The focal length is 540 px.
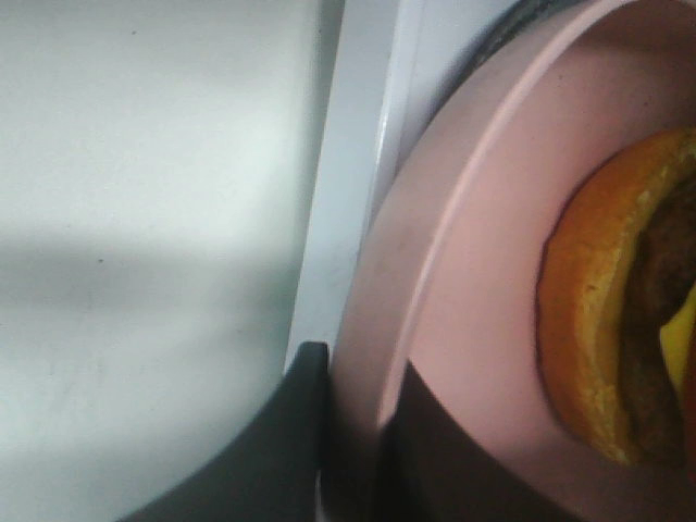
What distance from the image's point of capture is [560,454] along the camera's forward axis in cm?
15.8

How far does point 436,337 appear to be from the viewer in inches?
5.27

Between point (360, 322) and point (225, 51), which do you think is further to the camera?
point (225, 51)

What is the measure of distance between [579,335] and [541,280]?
0.065ft

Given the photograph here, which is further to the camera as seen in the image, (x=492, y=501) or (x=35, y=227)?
(x=35, y=227)

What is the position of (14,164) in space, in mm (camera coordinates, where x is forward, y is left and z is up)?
(138, 84, 19)

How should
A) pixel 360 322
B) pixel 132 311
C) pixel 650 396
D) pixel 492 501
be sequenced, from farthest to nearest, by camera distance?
pixel 132 311 > pixel 650 396 > pixel 360 322 > pixel 492 501

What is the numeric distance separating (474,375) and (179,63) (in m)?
0.120

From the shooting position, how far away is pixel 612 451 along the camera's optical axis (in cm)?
14.2

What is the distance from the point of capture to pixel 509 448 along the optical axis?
15.1 centimetres

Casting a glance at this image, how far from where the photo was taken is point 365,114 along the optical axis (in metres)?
0.133

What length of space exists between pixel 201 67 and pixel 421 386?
115 millimetres

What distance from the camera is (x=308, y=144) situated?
0.597ft

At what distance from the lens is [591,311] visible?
0.453 feet

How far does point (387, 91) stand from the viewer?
0.129 meters

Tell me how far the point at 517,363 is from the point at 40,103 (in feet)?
0.472

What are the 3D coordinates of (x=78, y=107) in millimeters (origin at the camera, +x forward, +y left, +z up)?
(146, 71, 35)
